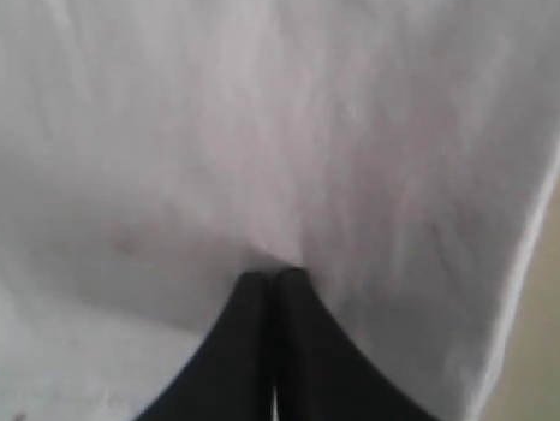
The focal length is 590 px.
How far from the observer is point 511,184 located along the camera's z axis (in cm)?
10.5

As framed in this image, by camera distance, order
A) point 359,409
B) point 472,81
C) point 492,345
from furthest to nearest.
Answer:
point 492,345, point 472,81, point 359,409

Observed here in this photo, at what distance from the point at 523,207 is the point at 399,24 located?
3.9cm

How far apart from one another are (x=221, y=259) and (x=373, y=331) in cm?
3.5

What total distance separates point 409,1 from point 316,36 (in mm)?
16

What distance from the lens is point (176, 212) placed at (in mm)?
113

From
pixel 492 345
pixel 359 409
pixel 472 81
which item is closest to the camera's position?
pixel 359 409

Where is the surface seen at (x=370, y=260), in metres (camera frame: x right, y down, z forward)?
(0.018, 0.010, 0.117)

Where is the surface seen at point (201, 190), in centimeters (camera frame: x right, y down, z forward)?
(-1.5, -0.4, 11.2)

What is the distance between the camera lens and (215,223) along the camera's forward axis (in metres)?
0.114

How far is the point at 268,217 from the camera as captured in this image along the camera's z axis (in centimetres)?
11.4

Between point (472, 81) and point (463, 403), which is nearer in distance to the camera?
point (472, 81)

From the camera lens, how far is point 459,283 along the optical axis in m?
0.118

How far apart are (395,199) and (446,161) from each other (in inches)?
0.45

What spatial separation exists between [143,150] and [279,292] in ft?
0.120

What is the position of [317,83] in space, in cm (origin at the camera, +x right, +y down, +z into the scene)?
(0.7, -2.2, 10.1)

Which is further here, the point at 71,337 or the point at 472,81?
the point at 71,337

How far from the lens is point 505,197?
106 mm

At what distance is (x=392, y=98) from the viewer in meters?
0.101

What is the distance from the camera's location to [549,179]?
0.102 m

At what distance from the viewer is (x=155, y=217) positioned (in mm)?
114

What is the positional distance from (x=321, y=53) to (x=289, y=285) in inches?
1.66

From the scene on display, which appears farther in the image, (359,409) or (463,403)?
(463,403)
